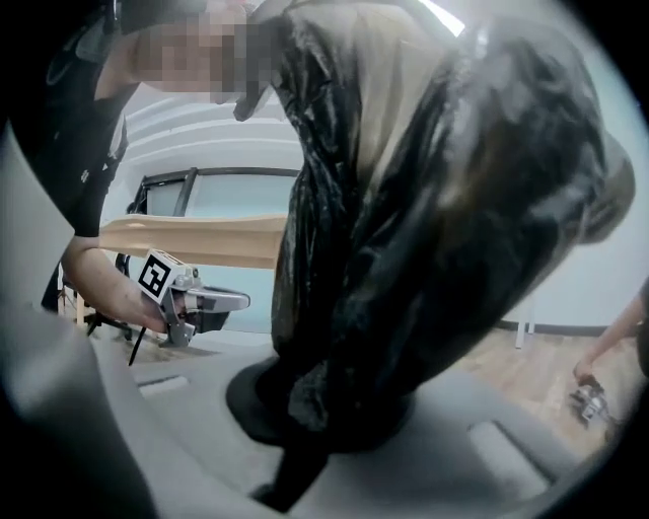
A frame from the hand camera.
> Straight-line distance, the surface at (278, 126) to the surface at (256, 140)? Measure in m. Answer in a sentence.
The real-world distance between the surface at (278, 126) and the surface at (256, 140) is approximately 0.28 meters.
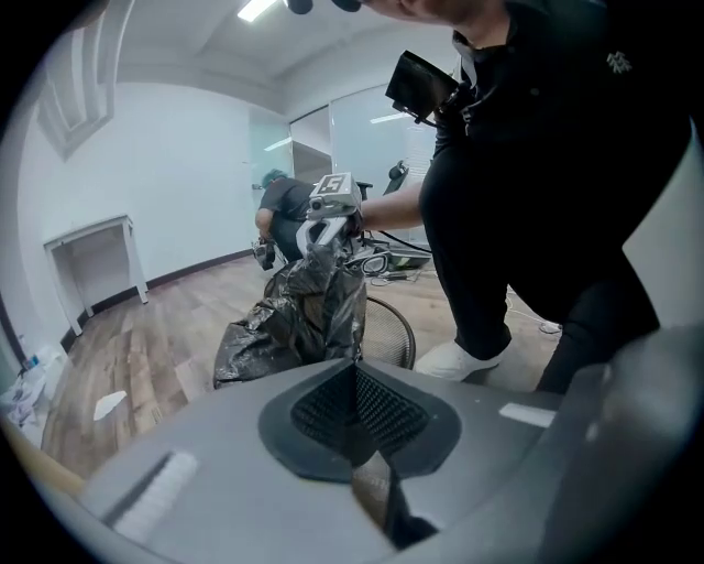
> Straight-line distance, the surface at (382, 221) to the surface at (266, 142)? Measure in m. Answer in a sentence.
The real-world distance between the surface at (382, 221) and the surface at (266, 142) is approximately 3.32 meters.
